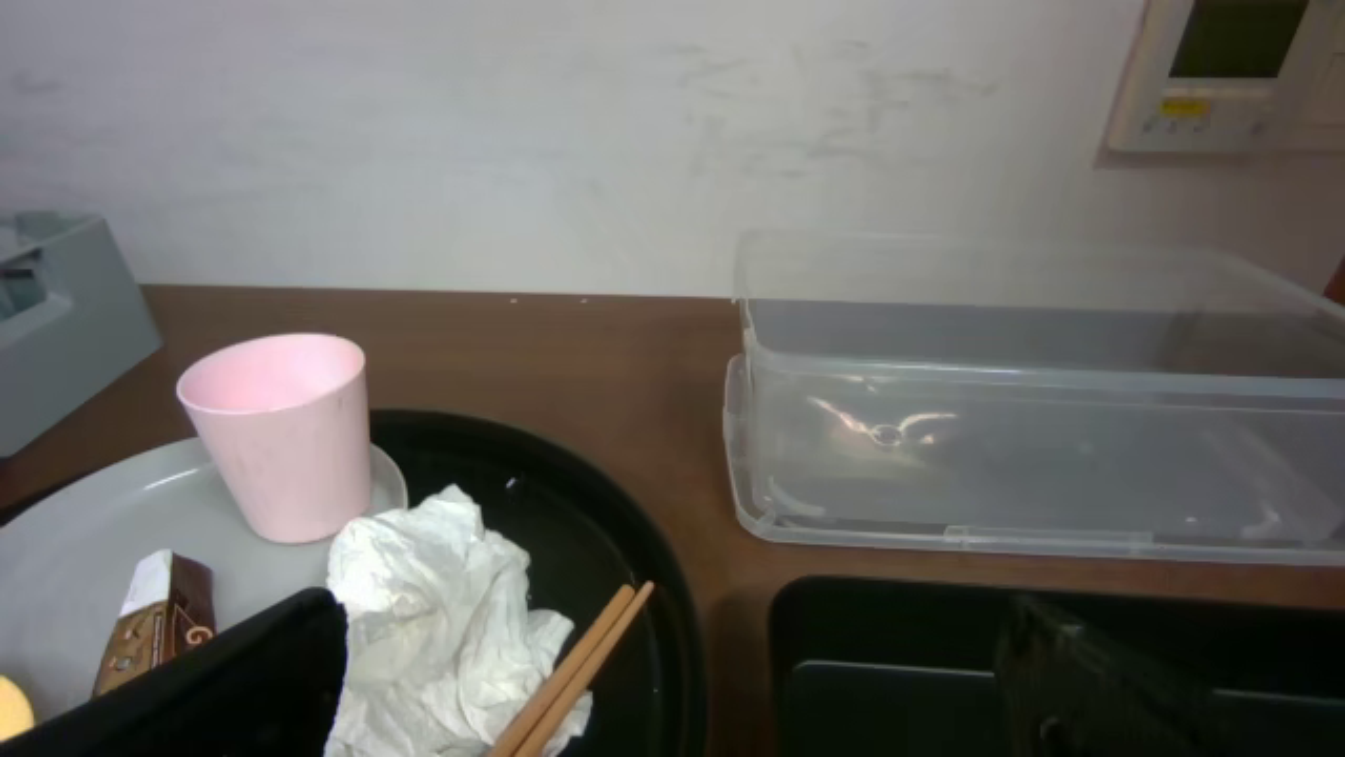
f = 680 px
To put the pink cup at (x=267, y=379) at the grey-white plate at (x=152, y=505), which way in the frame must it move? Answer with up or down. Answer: Down.
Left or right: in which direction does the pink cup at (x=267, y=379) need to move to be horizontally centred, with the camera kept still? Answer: Right.
